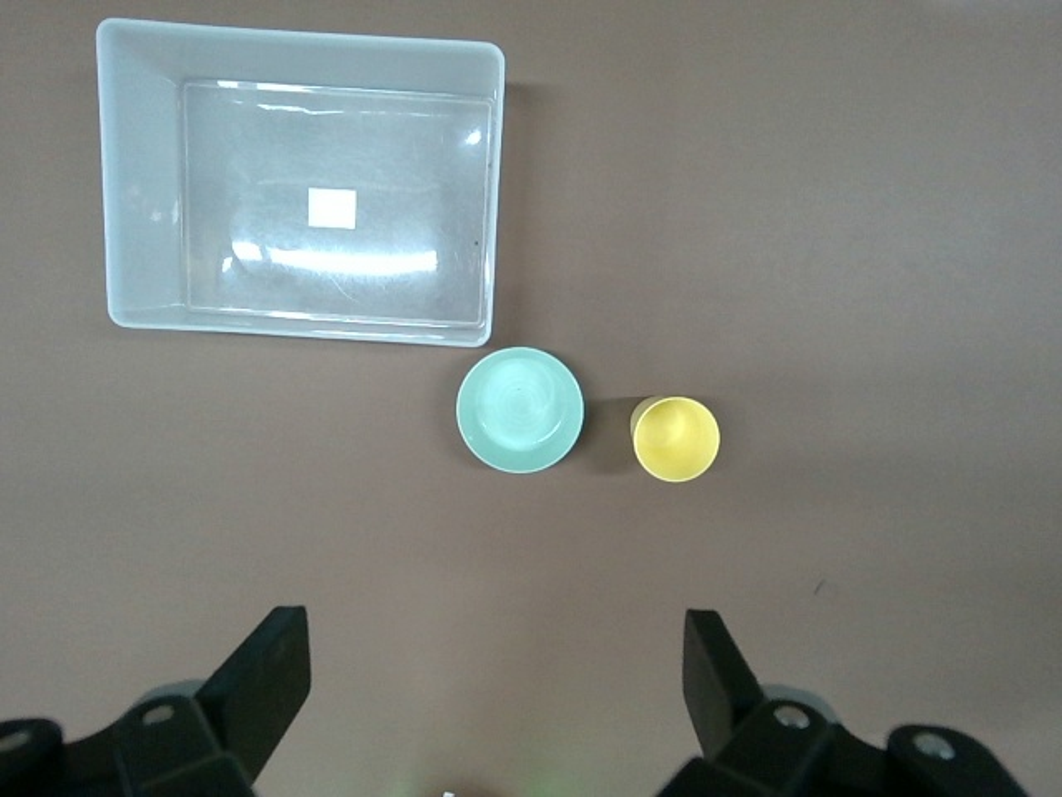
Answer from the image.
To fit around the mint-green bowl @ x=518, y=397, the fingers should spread 12.2 cm.
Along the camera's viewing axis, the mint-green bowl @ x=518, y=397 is 64.5 cm out.
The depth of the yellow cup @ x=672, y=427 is 64.4 cm.
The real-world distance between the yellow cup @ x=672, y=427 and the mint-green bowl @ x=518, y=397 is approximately 15.7 cm.
